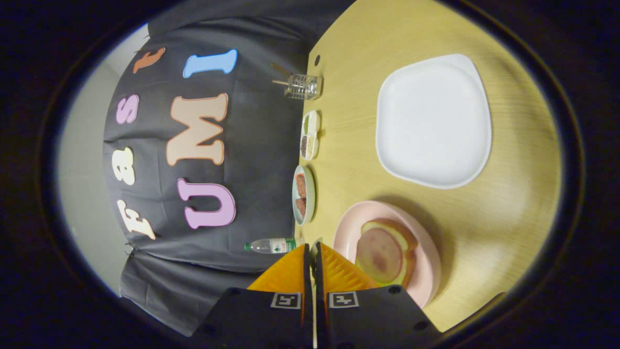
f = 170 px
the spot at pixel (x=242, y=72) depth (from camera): 656mm.
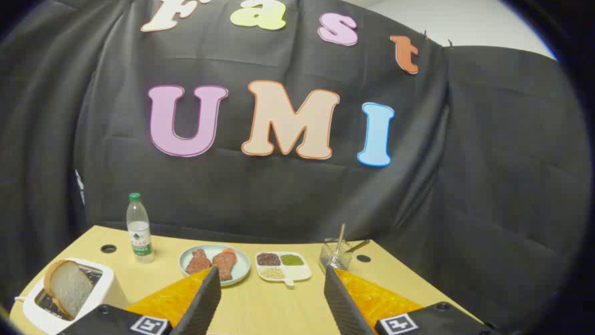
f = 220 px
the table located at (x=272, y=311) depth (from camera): 384mm.
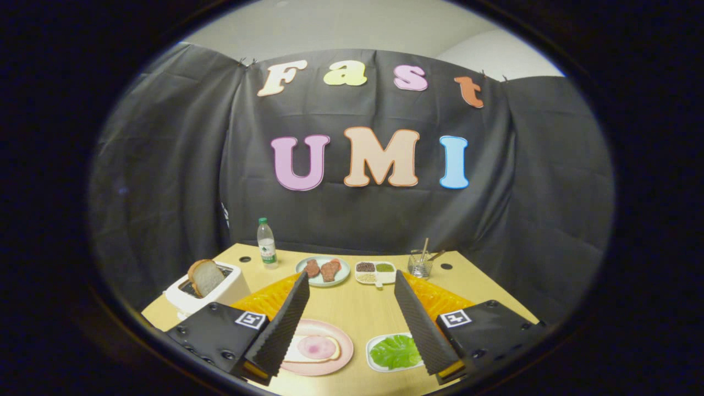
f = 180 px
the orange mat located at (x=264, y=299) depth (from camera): 89mm.
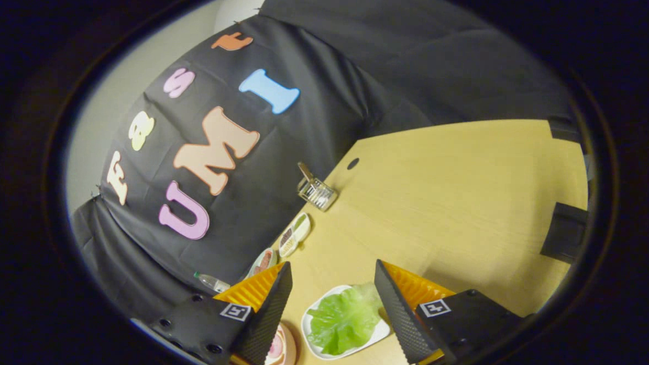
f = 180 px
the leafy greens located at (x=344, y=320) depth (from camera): 174mm.
